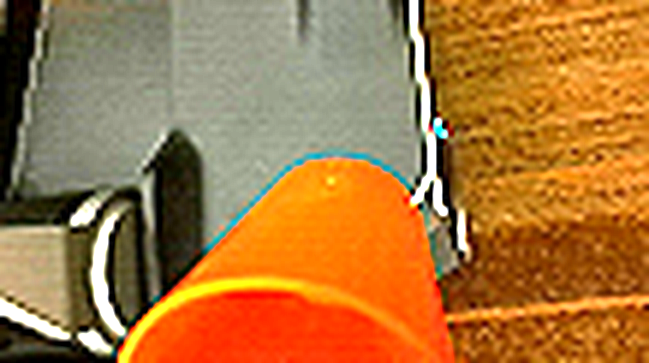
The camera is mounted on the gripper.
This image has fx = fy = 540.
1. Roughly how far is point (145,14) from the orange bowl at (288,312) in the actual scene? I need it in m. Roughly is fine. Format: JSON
{"result_m": 0.49}
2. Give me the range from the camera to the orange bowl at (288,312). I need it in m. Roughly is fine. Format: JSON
{"result_m": 0.17}
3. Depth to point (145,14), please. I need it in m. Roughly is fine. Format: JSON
{"result_m": 0.57}
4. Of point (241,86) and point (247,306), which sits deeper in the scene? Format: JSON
{"result": "point (241,86)"}
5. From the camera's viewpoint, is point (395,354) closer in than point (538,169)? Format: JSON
{"result": true}
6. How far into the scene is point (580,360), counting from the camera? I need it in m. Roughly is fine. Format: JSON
{"result_m": 0.67}
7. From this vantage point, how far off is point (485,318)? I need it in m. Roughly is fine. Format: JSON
{"result_m": 0.68}
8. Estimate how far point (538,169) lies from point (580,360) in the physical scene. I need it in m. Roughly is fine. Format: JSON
{"result_m": 0.25}
